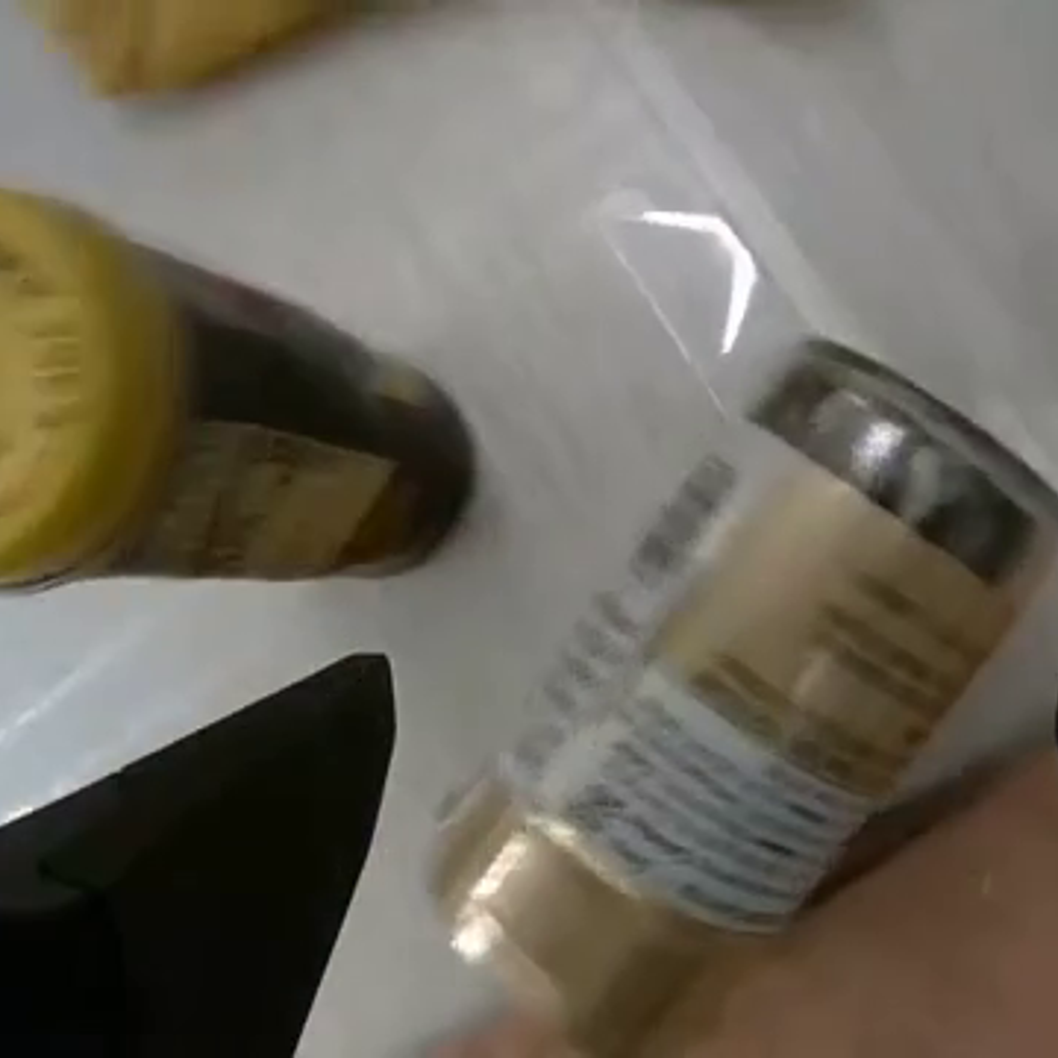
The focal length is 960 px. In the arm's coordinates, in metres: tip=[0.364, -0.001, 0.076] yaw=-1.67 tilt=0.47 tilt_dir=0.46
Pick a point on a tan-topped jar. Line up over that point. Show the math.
Tan-topped jar: at (750, 692)
Going straight down, the gripper lands at: (767, 681)
Error right in the picture ≈ -0.002 m
Error up in the picture ≈ -0.002 m
Picture right, in the arm's axes = (cos(yaw), sin(yaw)) = (cos(-1.67), sin(-1.67)) = (-0.099, -0.995)
Picture up, in the arm's axes = (-sin(yaw), cos(yaw)) = (0.995, -0.099)
Move = error right · picture right + error up · picture up = -0.002 · (-0.099, -0.995) + (-0.002) · (0.995, -0.099) = (-0.002, 0.002) m
New position = tip + move = (0.364, -0.001) + (-0.002, 0.002) = (0.362, 0.001) m
Length of the move = √((-0.002)² + 0.002²) = 0.003 m
Lined up already (within 0.02 m)? 0.003 < 0.02, so yes
